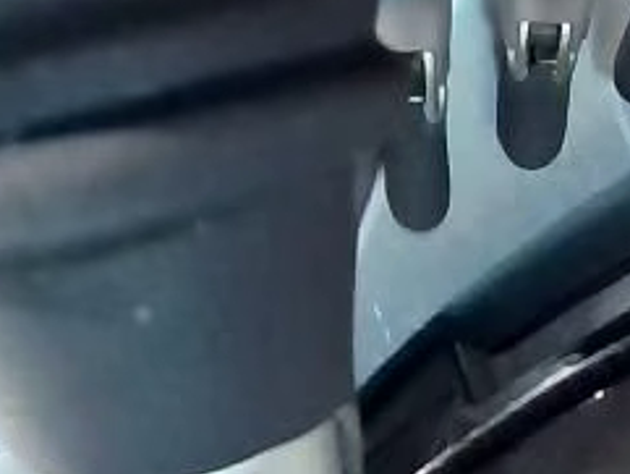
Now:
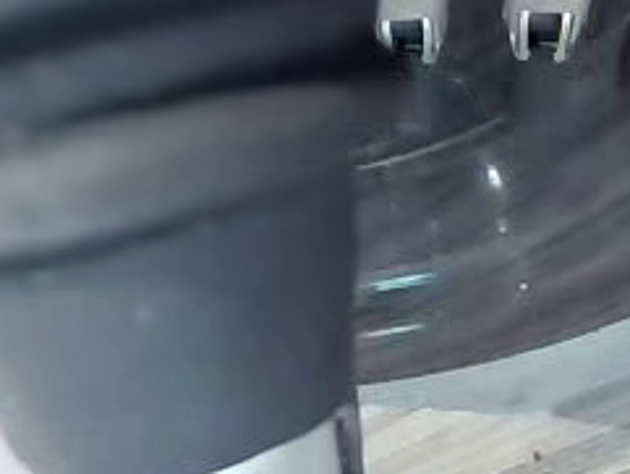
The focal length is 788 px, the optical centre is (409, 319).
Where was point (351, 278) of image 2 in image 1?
on the gripper
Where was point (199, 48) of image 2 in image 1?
on the gripper
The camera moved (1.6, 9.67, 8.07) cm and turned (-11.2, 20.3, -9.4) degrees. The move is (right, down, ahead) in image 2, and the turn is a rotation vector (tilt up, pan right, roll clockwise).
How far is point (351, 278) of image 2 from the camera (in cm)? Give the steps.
Match in image 1: it moves with the camera, so can't triangulate
Estimated depth ~ 6.3 cm
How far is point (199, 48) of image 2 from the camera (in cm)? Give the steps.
Match in image 1: it moves with the camera, so can't triangulate
Estimated depth ~ 4.8 cm
